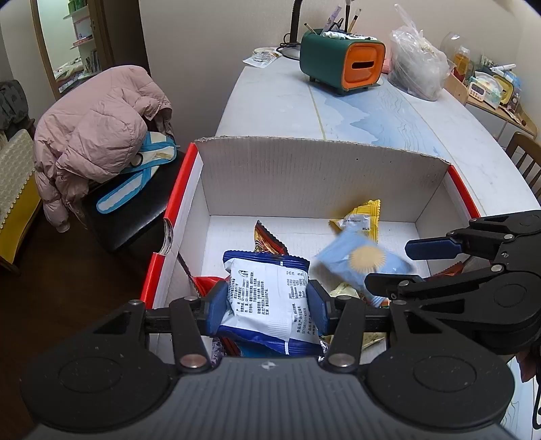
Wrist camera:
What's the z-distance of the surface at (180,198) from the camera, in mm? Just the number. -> 182
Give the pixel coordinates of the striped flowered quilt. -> not in this picture
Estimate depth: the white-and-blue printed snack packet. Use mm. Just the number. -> 144
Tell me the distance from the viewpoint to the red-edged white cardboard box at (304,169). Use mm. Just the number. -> 246
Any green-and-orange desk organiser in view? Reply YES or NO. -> YES
